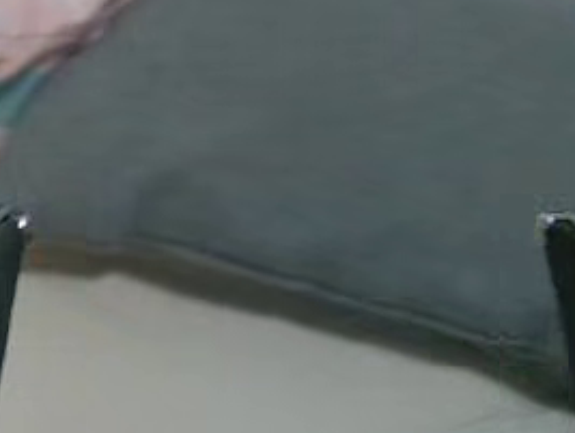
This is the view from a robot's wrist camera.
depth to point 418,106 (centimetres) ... 45.8
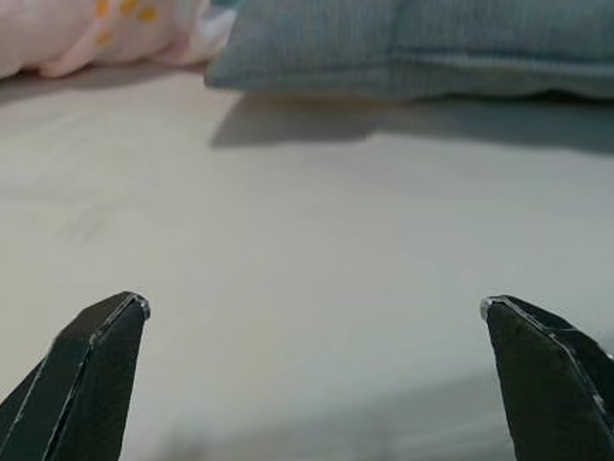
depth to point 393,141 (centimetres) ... 31.6
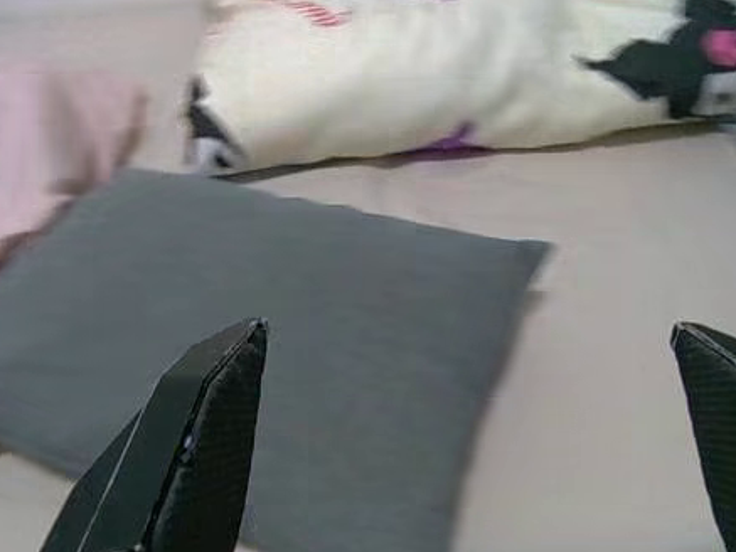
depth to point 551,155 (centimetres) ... 72.6
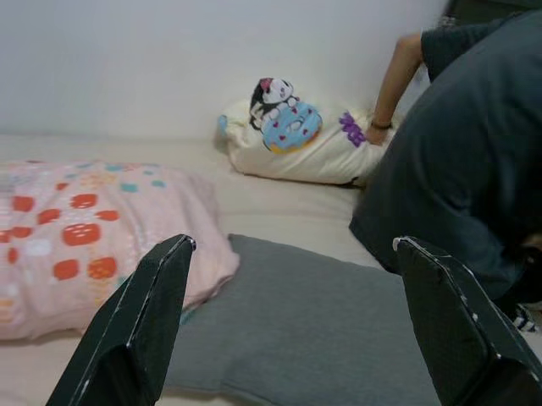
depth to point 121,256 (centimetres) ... 45.6
